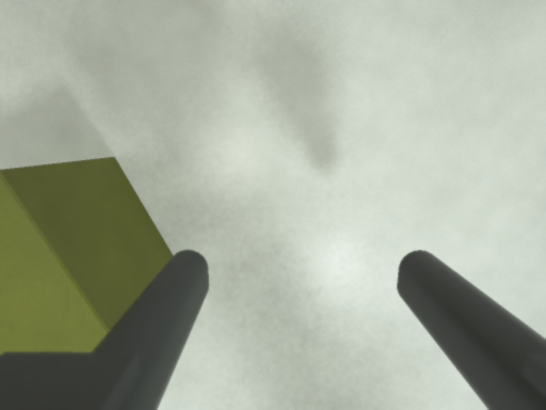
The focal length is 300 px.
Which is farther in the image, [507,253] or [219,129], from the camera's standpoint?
[507,253]

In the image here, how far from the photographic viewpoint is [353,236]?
0.186m

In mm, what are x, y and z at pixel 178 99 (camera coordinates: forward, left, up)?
(167, 52, 58)

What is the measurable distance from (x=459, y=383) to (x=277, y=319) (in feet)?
0.453

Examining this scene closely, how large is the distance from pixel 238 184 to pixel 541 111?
0.180 m

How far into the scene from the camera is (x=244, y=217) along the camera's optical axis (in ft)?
0.597

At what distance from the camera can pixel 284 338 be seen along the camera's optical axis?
0.200 meters

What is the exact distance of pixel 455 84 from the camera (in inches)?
6.63

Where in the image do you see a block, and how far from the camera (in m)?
(71, 254), 0.110 m

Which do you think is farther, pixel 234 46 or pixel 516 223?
pixel 516 223

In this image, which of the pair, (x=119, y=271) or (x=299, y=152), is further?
(x=299, y=152)

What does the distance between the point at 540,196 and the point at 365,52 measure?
0.139 m

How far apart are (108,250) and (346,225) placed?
12.9 centimetres

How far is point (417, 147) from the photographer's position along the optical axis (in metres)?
0.175

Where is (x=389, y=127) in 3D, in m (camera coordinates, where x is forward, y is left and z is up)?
(0.173, -0.067, 0.044)

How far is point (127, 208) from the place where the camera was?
160 mm

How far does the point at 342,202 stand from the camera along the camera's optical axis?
0.181m

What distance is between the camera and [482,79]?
0.168 m
